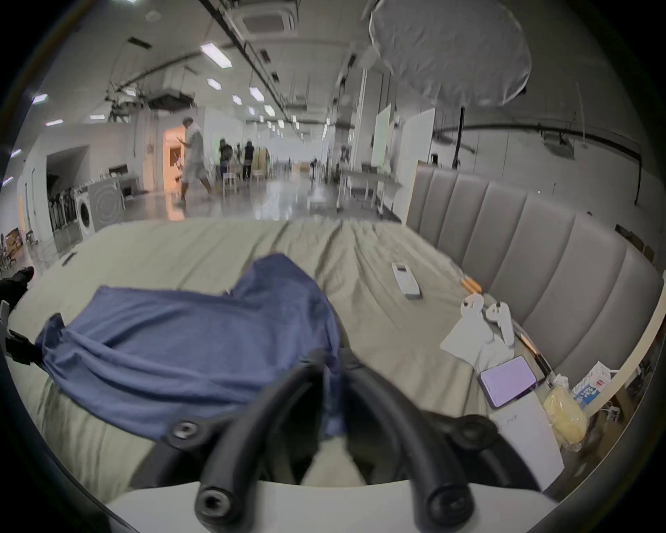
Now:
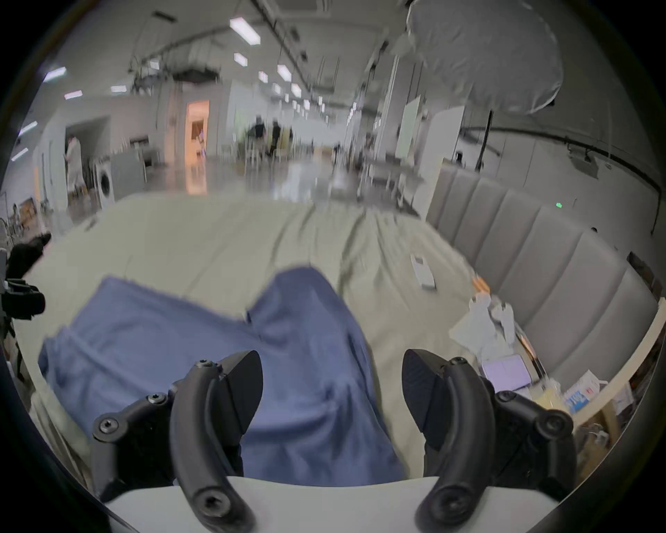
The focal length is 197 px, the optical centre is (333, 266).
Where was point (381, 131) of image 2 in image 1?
[356, 143]
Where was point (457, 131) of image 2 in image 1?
[430, 134]
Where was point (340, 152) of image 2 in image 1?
[318, 167]
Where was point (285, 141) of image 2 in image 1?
[262, 161]
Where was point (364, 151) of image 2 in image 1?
[341, 164]
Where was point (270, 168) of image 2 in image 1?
[248, 188]
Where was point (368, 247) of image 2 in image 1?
[345, 260]
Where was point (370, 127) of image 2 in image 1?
[345, 140]
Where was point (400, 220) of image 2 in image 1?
[379, 227]
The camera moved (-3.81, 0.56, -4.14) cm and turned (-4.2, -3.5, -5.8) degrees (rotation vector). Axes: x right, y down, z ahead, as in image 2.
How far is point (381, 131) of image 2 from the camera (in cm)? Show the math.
Match in image 1: (356, 143)
Lens distortion: too large to triangulate
Depth by eye: about 465.8 cm
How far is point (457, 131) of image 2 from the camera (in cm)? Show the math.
Match in image 1: (430, 134)
Lens distortion: too large to triangulate
Depth by eye: about 178.3 cm
